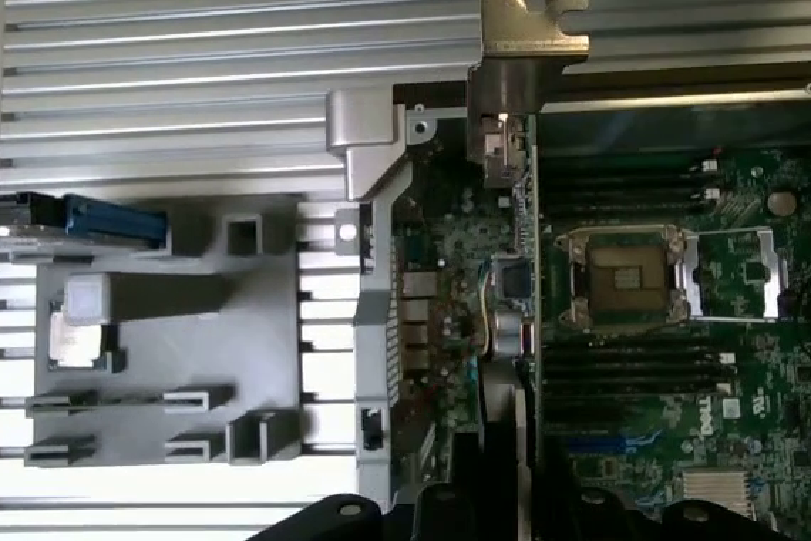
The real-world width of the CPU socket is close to 0.079 m.
